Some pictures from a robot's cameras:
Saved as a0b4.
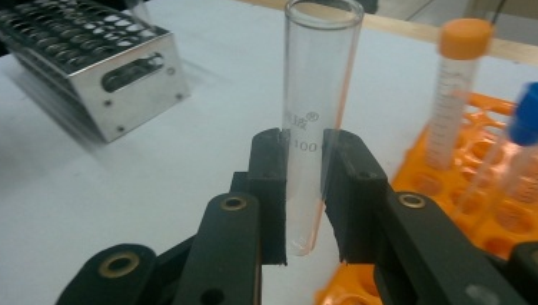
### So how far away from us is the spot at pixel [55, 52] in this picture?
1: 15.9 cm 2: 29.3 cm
2

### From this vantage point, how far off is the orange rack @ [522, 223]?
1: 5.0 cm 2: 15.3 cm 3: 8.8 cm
2

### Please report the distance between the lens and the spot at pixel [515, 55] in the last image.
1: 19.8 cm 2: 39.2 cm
2

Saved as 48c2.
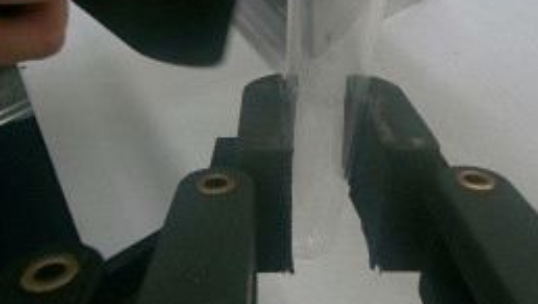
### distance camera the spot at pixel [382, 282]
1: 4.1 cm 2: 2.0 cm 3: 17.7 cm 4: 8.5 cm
3

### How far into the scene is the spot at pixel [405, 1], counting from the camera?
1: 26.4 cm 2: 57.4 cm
1

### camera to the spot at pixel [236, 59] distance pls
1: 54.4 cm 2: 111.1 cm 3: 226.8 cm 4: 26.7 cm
4

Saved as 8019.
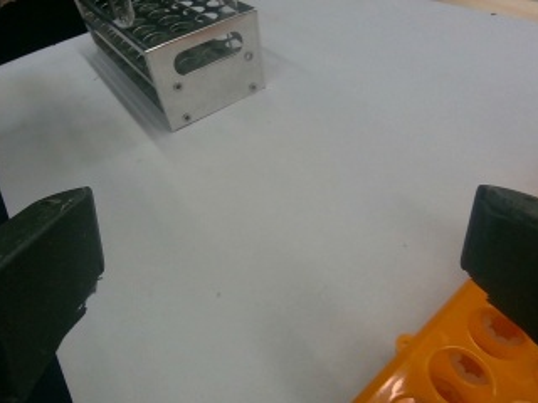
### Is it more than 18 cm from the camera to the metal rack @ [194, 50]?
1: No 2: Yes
2

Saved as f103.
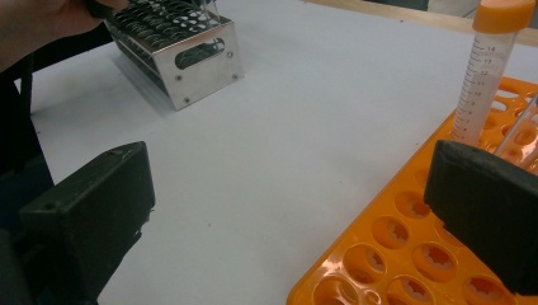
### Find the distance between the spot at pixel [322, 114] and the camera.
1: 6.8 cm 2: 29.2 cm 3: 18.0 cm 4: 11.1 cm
2

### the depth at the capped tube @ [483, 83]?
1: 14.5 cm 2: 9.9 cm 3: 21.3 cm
1

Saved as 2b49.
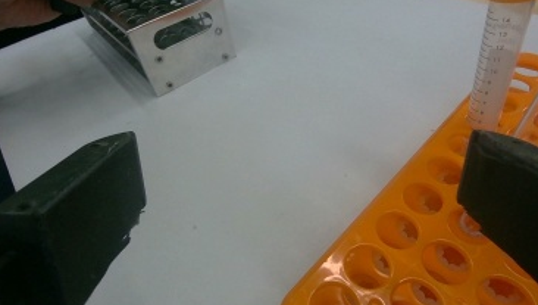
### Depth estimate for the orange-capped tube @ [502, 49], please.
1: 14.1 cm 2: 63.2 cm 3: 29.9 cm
1

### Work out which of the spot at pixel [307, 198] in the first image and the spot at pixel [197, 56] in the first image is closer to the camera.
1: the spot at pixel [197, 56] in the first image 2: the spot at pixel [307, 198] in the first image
2

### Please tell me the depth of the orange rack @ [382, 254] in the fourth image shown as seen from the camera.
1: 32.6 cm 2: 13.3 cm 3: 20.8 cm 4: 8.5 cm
2

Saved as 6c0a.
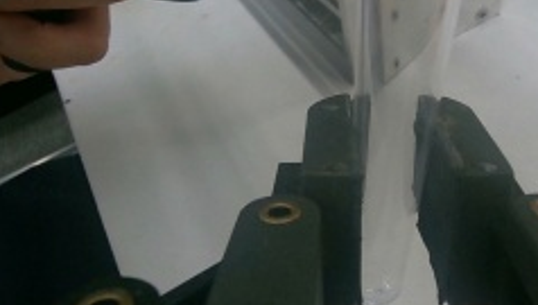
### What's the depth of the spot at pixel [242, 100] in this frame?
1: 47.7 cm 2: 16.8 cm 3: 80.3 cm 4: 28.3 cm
4

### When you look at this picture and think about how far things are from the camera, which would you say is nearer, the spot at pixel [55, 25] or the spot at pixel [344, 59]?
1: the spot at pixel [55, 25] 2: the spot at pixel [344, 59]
1

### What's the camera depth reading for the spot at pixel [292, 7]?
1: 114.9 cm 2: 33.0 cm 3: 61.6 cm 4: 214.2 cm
2

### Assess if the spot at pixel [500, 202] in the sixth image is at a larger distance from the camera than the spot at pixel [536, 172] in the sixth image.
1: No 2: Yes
1

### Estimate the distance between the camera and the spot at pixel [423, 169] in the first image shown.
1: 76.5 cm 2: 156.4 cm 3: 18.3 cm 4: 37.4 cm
3

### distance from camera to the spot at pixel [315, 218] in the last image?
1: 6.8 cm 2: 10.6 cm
1

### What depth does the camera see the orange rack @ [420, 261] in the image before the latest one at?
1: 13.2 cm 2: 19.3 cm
1

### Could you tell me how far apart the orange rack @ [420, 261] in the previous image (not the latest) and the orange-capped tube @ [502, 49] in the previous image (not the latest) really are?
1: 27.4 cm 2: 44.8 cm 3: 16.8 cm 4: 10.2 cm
4

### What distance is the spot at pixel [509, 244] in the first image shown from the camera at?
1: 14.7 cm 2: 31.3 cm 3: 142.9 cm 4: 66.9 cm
1

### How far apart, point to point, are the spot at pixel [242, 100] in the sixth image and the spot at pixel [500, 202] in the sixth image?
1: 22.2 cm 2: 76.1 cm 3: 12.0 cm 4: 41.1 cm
1

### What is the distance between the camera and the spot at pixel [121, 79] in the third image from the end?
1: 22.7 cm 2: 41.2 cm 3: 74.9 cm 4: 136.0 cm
2

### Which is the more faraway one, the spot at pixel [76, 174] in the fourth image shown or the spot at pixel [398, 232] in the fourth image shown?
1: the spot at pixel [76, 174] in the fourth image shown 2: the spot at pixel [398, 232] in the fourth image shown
2

